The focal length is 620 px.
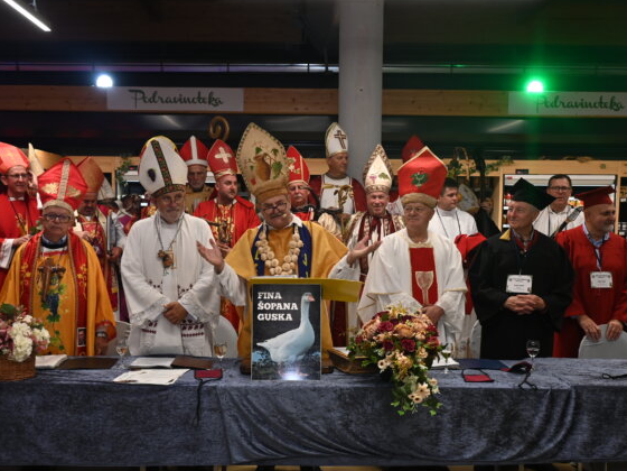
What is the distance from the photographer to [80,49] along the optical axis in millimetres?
10033

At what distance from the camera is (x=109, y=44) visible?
10051 mm

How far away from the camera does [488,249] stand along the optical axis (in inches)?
169

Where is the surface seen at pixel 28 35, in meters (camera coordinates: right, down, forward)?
(-4.55, -3.16, 10.06)

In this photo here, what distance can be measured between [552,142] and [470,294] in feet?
20.6

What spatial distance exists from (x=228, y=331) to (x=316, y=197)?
11.1 ft

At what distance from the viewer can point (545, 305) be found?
4.05 meters

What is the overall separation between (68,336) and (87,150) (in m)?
6.47

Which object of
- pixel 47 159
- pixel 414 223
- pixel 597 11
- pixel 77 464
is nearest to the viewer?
pixel 77 464

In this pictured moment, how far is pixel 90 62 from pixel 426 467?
8.54 meters

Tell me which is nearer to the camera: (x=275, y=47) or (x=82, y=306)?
(x=82, y=306)

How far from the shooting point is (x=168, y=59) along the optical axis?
32.8ft

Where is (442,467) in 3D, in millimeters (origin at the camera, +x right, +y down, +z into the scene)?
(837, 1500, 3898)

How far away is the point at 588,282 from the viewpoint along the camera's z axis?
4.56 m

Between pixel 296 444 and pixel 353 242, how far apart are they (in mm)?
2577

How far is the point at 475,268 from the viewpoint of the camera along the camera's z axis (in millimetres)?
4324

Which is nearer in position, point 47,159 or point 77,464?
point 77,464

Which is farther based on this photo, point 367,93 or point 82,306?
point 367,93

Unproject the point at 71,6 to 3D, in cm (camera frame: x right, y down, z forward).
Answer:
(-367, -343, 958)

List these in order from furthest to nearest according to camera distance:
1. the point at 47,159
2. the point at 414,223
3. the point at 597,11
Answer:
the point at 597,11 → the point at 47,159 → the point at 414,223

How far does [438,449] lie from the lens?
2.99 m

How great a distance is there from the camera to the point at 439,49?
33.1 ft

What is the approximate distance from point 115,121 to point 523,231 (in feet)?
23.1
